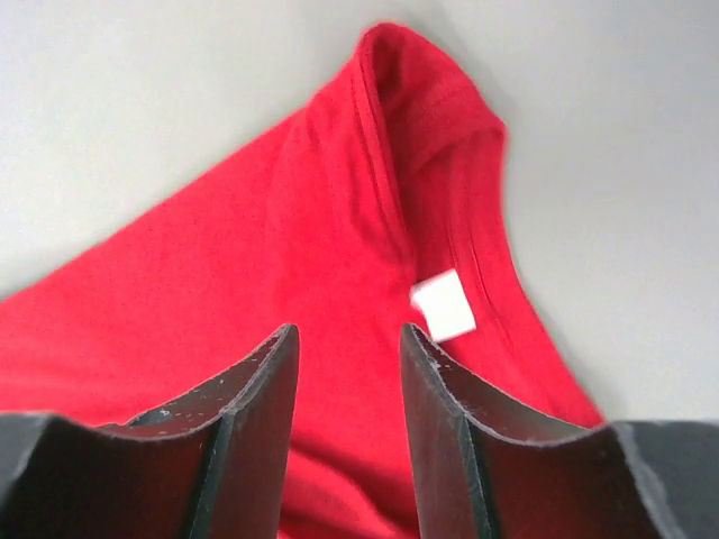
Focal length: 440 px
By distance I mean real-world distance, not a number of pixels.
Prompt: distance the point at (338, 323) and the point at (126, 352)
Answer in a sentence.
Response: The distance from the point at (338, 323) to the point at (126, 352) is 153 mm.

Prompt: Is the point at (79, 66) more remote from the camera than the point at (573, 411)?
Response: Yes

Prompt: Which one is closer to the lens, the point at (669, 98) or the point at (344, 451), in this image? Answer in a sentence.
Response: Of the point at (669, 98) and the point at (344, 451), the camera is closer to the point at (669, 98).

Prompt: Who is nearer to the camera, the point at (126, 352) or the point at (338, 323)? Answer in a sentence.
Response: Between the point at (126, 352) and the point at (338, 323), the one closer to the camera is the point at (338, 323).

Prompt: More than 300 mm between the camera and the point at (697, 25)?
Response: No

